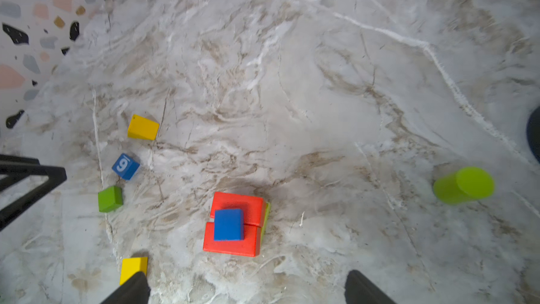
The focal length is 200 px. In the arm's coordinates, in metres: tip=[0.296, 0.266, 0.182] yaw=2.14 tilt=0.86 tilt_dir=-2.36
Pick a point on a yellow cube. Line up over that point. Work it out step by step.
Yellow cube: at (132, 264)
Spot straight below the gripper: (278, 262)
Gap right in the image ≈ -0.192 m
Gap up in the image ≈ -0.003 m
Image right, in the arm's axes = (cos(yaw), sin(yaw)) = (cos(2.14), sin(2.14)) = (-0.539, 0.842)
Image up, in the arm's axes = (-sin(yaw), cos(yaw)) = (-0.842, -0.539)
Move = gap right × image right + gap up × image up = -0.192 × (-0.539, 0.842) + (-0.003) × (-0.842, -0.539) = (0.106, -0.160) m
Target = tip + move = (0.296, 0.266) + (0.106, -0.160) = (0.402, 0.106) m
Length of the move = √(0.106² + (-0.160)²) = 0.192 m
Already lined up (within 0.02 m)? 0.192 ≥ 0.02, so no
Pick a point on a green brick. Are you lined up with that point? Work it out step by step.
Green brick: at (110, 201)
Spot straight below the gripper: (278, 262)
Gap right in the image ≈ -0.247 m
Gap up in the image ≈ 0.080 m
Image right, in the arm's axes = (cos(yaw), sin(yaw)) = (cos(2.14), sin(2.14)) = (-0.539, 0.842)
Image up, in the arm's axes = (-sin(yaw), cos(yaw)) = (-0.842, -0.539)
Move = gap right × image right + gap up × image up = -0.247 × (-0.539, 0.842) + 0.080 × (-0.842, -0.539) = (0.066, -0.251) m
Target = tip + move = (0.296, 0.266) + (0.066, -0.251) = (0.362, 0.015) m
Length of the move = √(0.066² + (-0.251)²) = 0.260 m
Lined up (within 0.02 m)? 0.260 ≥ 0.02, so no
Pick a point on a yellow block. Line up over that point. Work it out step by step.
Yellow block: at (142, 129)
Spot straight below the gripper: (278, 262)
Gap right in the image ≈ -0.209 m
Gap up in the image ≈ 0.189 m
Image right, in the arm's axes = (cos(yaw), sin(yaw)) = (cos(2.14), sin(2.14)) = (-0.539, 0.842)
Image up, in the arm's axes = (-sin(yaw), cos(yaw)) = (-0.842, -0.539)
Move = gap right × image right + gap up × image up = -0.209 × (-0.539, 0.842) + 0.189 × (-0.842, -0.539) = (-0.046, -0.278) m
Target = tip + move = (0.296, 0.266) + (-0.046, -0.278) = (0.250, -0.012) m
Length of the move = √((-0.046)² + (-0.278)²) = 0.282 m
Already lined up (within 0.02 m)? 0.282 ≥ 0.02, so no
